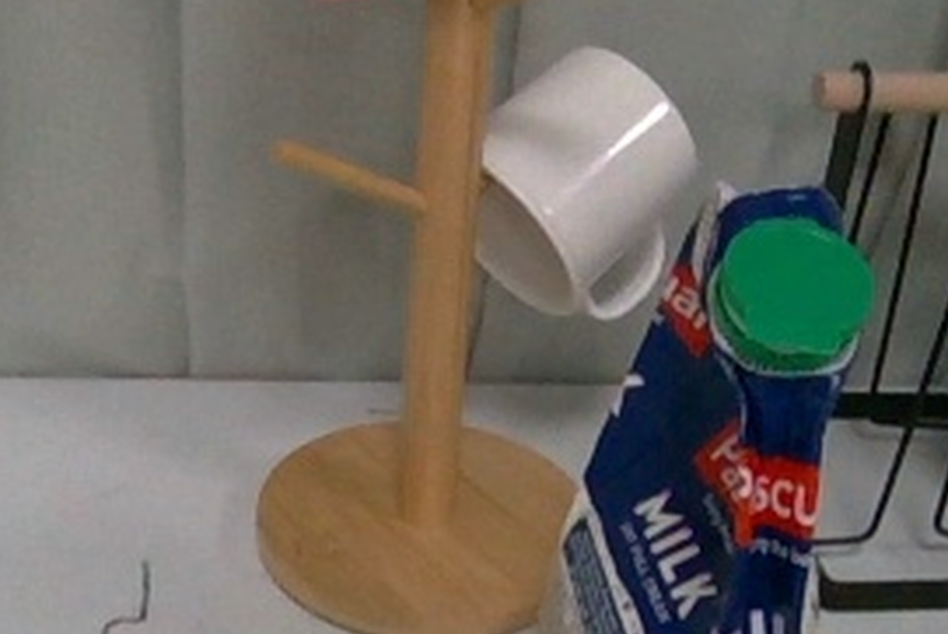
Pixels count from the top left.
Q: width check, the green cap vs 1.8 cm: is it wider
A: Yes
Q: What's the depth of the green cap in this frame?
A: 28.3 cm
